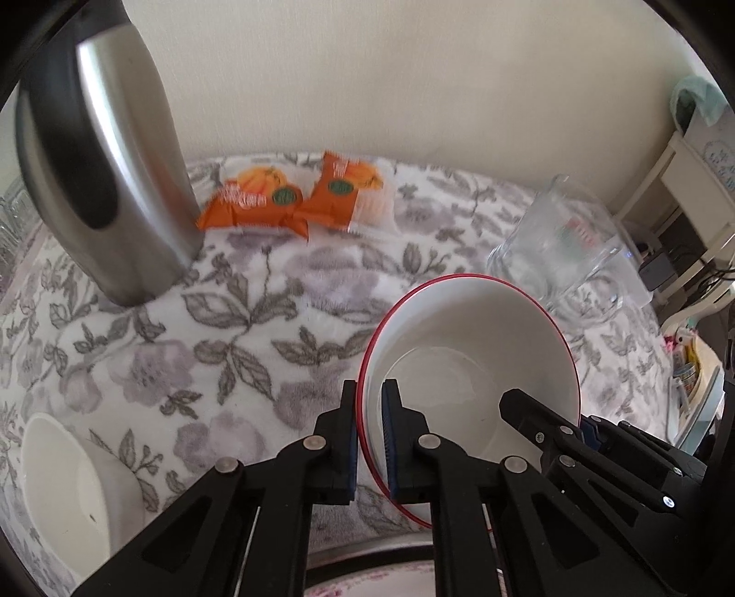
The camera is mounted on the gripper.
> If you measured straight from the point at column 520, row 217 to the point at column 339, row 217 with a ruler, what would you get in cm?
Straight line: 24.2 cm.
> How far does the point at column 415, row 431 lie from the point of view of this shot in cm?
It's 8.5 cm away.
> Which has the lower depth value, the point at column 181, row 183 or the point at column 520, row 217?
The point at column 181, row 183 sits closer.
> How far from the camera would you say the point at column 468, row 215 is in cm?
28.8 cm.
